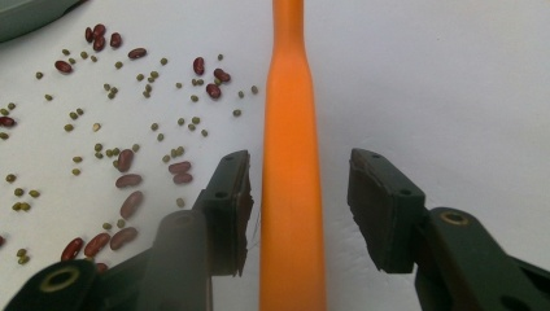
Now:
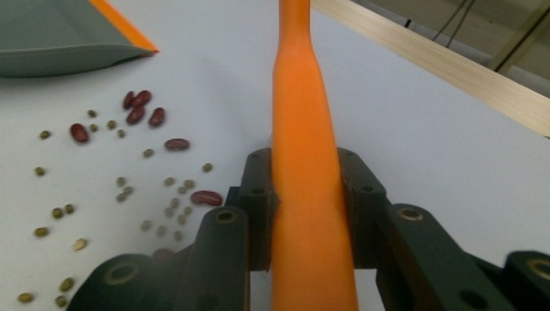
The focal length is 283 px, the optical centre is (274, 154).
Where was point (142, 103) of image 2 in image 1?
[100, 34]
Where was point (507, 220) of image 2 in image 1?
[387, 34]
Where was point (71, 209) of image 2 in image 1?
[81, 111]
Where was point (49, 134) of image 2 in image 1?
[42, 74]
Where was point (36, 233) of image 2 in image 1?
[65, 129]
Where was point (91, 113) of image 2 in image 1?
[65, 51]
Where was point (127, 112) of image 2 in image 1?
[91, 43]
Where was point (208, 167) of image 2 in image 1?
[164, 61]
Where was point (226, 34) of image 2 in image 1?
out of view
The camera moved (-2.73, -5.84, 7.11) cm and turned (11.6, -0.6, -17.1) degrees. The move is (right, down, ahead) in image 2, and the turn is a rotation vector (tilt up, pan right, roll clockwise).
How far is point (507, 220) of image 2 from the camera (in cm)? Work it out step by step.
Match in image 1: (387, 34)
Lens distortion: small
Corrected for the turn = (387, 34) rotated by (-11.6, 0.6, 17.1) degrees = (405, 132)
Shift in x = 405 - 507 = -102 px
Pixels from centre = 405 - 274 = 131 px
Depth = (focal length * move right - pixels from centre * move ahead) / shift = (283 * (-2.73) - 131 * 7.11) / (-102) = (-772.59 - 931.41) / (-102) = -1704 / (-102) = 16.7 cm
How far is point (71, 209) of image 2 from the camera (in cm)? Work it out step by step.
Match in image 1: (81, 111)
Lens distortion: small
Corrected for the turn = (81, 111) rotated by (-11.6, 0.6, 17.1) degrees = (103, 116)
Shift in y = 116 - 209 = -93 px
Pixels from centre = 116 - 154 = -38 px
Depth = (focal length * move down - pixels from centre * move ahead) / shift = (283 * (-5.84) - (-38) * 7.11) / (-93) = (-1652.72 - (-270.18)) / (-93) = -1382.54 / (-93) = 14.9 cm
